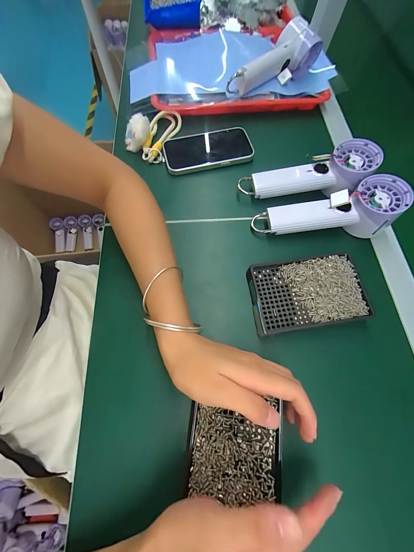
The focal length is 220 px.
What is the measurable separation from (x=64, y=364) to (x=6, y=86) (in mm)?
300

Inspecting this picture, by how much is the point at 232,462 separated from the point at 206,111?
50.4cm

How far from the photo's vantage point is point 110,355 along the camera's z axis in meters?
0.29

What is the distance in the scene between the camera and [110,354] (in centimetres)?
28.7

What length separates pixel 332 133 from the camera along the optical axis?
398 mm

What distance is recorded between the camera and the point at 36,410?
29.8 cm

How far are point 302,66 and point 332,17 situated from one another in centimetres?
18.5

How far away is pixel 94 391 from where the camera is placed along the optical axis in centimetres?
27.4

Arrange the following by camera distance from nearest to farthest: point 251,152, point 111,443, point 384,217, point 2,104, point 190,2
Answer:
point 2,104 → point 111,443 → point 384,217 → point 251,152 → point 190,2

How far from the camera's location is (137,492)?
0.775ft

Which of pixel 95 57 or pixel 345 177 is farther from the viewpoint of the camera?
pixel 95 57

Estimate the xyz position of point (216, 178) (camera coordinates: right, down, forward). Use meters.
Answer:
(0.016, -0.161, 0.368)

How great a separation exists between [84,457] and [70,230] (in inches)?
40.05

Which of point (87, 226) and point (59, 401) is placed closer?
point (59, 401)

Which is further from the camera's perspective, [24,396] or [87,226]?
[87,226]

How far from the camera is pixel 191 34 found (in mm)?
419

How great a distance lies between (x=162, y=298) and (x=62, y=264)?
28.0cm

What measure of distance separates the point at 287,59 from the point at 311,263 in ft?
1.19

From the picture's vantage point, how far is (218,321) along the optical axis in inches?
11.33

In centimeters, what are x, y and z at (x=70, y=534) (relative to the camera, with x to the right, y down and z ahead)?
(-12.4, 23.5, 20.2)

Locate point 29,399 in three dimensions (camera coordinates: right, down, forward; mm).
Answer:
(-232, 162, 291)

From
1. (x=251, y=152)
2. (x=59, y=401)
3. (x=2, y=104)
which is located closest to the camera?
(x=2, y=104)

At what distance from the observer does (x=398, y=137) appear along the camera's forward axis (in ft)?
2.51
